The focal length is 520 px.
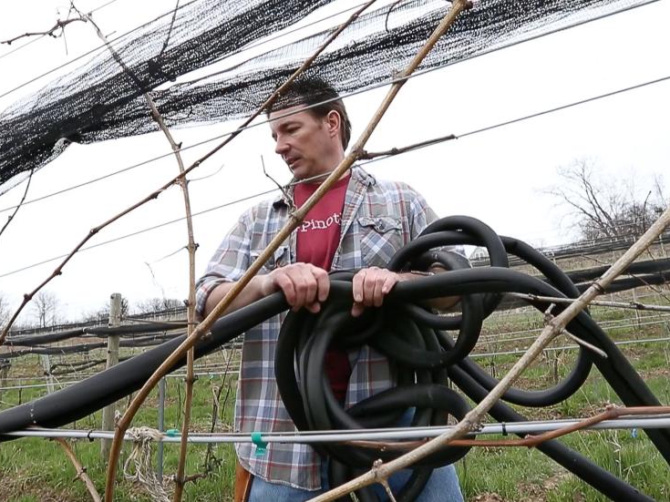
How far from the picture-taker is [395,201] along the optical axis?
1361 mm

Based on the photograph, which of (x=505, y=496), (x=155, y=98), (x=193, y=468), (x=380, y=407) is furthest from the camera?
(x=193, y=468)

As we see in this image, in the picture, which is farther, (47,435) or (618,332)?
(618,332)

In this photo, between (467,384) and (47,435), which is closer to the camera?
(47,435)

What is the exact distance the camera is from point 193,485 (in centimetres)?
343

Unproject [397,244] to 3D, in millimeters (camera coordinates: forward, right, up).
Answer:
(1297, 156, 16)

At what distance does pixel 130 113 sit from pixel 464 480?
2.64 meters

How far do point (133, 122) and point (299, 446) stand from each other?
4.04ft

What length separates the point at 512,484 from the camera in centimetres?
299

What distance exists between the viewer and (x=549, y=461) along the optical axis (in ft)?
11.3

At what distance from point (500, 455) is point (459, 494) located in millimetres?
2784

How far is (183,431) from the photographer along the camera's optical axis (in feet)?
2.37

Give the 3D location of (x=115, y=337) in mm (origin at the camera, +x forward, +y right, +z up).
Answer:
(4383, -1878, -740)

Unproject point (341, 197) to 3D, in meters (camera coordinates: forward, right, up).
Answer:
(1.40, 0.02, 0.15)

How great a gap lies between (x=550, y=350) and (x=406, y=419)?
7.41m

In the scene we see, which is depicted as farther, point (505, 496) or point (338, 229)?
point (505, 496)

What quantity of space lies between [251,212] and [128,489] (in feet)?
9.45

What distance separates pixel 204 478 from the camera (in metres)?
3.48

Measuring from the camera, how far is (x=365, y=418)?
3.19ft

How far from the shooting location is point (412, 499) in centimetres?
100

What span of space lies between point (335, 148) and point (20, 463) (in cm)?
451

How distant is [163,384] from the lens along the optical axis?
2.97m

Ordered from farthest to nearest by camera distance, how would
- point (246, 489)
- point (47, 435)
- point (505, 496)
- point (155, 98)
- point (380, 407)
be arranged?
point (505, 496) > point (155, 98) > point (246, 489) > point (380, 407) > point (47, 435)
